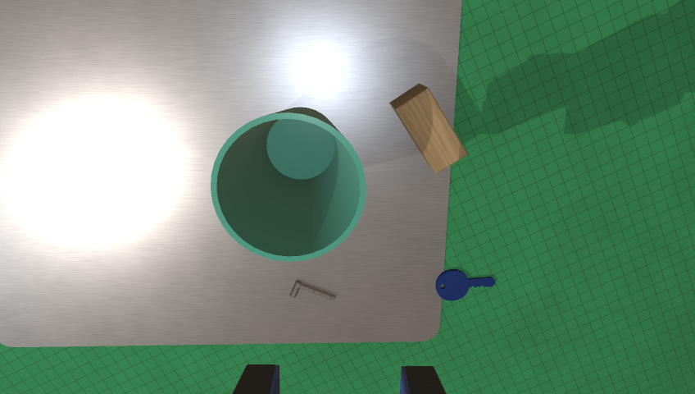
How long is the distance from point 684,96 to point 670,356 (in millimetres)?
219

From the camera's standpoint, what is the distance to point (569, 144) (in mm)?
372

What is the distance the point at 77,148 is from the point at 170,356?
0.178m

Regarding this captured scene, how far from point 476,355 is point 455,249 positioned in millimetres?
98

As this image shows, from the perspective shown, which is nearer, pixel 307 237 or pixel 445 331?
pixel 307 237

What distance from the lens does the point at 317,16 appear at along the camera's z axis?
33.8 centimetres

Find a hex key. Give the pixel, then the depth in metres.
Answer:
(311, 290), 0.393 metres

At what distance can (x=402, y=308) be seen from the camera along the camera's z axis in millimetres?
405

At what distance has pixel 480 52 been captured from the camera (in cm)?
35.1

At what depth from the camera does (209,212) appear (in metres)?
0.376

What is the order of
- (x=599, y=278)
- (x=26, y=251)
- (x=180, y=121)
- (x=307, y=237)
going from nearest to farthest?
1. (x=307, y=237)
2. (x=180, y=121)
3. (x=26, y=251)
4. (x=599, y=278)

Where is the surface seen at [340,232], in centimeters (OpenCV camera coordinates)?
(-0.4, 1.9, 26.5)

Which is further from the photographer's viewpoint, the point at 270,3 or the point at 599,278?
the point at 599,278

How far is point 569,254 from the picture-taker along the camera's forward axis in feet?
1.307

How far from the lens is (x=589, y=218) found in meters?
0.390

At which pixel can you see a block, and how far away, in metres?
[429, 127], 0.325 metres

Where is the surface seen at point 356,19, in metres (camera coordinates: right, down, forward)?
(0.006, -0.119, 0.340)

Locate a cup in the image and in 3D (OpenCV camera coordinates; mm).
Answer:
(288, 185), at (-41, -8, 352)

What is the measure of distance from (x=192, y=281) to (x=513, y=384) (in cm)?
28.1

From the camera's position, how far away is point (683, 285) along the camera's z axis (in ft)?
1.344
